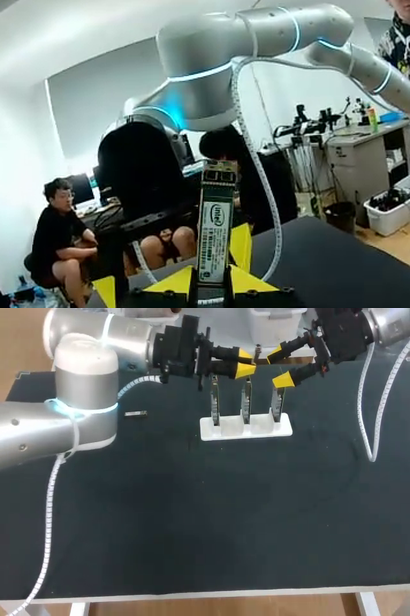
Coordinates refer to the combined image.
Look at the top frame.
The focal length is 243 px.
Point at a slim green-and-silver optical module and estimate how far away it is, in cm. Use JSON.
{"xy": [215, 223], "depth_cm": 10.2}
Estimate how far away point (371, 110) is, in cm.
164.3
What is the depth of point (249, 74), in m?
2.725
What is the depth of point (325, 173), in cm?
226.8
